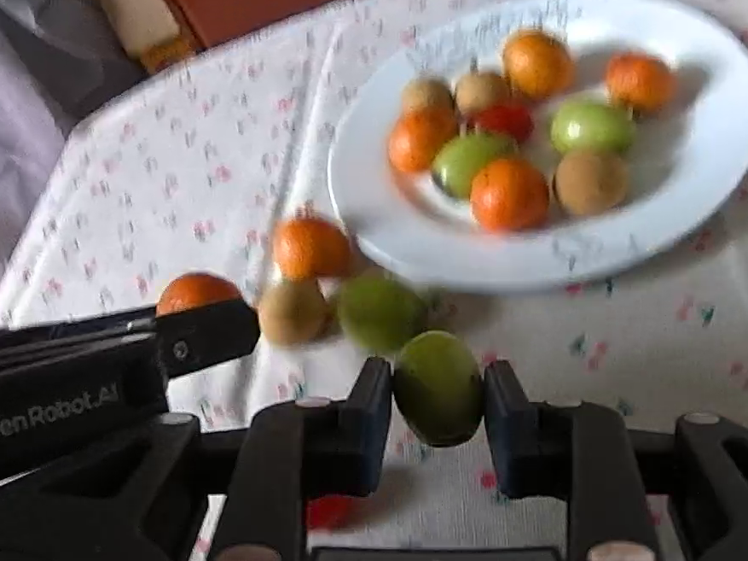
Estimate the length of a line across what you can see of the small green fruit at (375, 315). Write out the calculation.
Real size: about 2.7 cm
Endpoints: (357, 343), (399, 282)
Size in pixels = sqrt((399 - 357)^2 + (343 - 282)^2) = 74 px
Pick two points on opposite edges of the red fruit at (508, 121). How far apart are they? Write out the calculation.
Real size: about 2.4 cm
Endpoints: (482, 111), (533, 130)
Size in pixels = sqrt((533 - 482)^2 + (130 - 111)^2) = 54 px
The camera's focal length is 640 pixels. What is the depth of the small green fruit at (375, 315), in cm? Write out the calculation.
Distance = focal length * real size / size in pixels = 640 * 2.7 / 74 = 23.4 cm
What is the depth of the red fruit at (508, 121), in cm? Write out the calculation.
Distance = focal length * real size / size in pixels = 640 * 2.4 / 54 = 28.4 cm
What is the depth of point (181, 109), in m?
0.438
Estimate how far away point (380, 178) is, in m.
0.290
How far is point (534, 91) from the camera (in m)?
0.290
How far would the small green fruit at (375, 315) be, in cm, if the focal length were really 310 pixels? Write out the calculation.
Distance = focal length * real size / size in pixels = 310 * 2.7 / 74 = 11.3 cm
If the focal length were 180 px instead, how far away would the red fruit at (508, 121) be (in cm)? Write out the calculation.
Distance = focal length * real size / size in pixels = 180 * 2.4 / 54 = 8.0 cm
